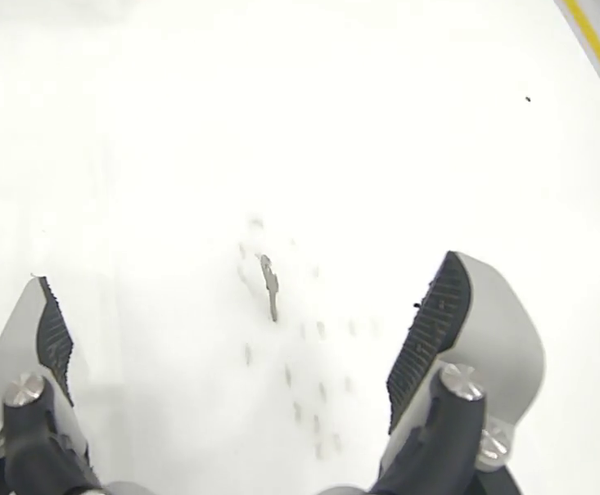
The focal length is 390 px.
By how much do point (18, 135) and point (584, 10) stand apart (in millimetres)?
2336

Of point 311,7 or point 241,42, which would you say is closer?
point 241,42

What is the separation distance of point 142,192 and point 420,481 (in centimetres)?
18.4

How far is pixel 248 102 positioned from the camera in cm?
24.3

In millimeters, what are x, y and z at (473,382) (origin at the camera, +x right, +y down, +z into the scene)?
(33, 26, 82)

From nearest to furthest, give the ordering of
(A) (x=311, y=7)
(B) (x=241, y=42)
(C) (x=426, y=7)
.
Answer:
(B) (x=241, y=42) → (A) (x=311, y=7) → (C) (x=426, y=7)

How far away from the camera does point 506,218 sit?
0.882ft

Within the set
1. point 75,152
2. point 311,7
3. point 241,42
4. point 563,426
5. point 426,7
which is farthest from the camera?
point 426,7

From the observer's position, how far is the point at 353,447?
7.53 inches

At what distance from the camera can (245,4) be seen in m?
0.272

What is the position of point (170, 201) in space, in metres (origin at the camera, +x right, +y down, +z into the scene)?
(-0.069, -0.025, 0.206)

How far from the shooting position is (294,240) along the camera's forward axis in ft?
0.720

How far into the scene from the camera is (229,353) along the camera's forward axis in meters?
0.188

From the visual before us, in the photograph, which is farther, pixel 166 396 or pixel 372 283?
pixel 372 283

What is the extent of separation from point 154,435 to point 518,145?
0.292 meters

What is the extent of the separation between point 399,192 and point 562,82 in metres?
0.190

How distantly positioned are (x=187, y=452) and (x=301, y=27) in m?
0.275

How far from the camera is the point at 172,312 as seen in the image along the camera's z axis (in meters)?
0.187

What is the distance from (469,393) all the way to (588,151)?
306 millimetres

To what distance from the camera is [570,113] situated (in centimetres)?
32.6

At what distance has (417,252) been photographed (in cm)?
24.0

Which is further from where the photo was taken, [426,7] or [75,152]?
[426,7]

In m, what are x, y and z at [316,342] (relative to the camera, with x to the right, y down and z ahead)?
(0.009, 0.048, 0.203)
